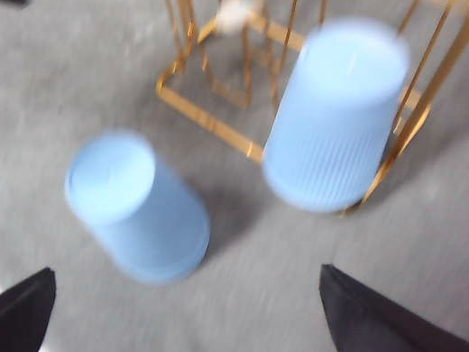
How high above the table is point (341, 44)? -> About 0.145 meters.
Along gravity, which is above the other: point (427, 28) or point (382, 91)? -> Point (382, 91).
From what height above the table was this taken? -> About 0.332 meters.
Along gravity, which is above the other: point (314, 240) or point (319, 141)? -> Point (319, 141).
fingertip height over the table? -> About 0.209 meters.
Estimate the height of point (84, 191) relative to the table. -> About 0.140 meters.
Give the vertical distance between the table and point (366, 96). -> About 0.145 meters.
